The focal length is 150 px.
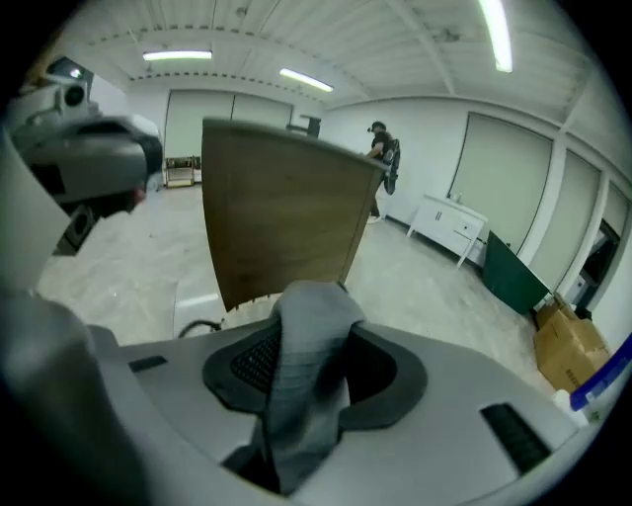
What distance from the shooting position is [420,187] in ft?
8.090

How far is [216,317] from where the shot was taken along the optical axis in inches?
25.04

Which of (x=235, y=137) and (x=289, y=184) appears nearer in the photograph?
(x=235, y=137)

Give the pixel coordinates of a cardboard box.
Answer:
(567, 350)

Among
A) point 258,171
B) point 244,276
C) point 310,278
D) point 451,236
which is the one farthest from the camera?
point 451,236

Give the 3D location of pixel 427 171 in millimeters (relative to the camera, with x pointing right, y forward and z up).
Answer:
(2155, 2283, 1477)

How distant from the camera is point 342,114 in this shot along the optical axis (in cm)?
353.1

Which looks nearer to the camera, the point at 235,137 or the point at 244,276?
the point at 235,137

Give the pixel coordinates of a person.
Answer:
(383, 158)

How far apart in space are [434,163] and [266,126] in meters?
3.332

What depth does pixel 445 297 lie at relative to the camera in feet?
3.546

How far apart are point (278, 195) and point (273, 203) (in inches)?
0.79

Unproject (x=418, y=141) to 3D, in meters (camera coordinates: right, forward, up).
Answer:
(2.059, 2.244, 2.124)

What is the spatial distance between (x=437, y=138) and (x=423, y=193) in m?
1.113

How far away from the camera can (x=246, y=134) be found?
0.193 m

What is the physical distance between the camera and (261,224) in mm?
298

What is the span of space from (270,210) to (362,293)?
0.942 m

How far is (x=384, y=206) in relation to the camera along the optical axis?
2960 mm

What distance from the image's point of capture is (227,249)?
0.912ft
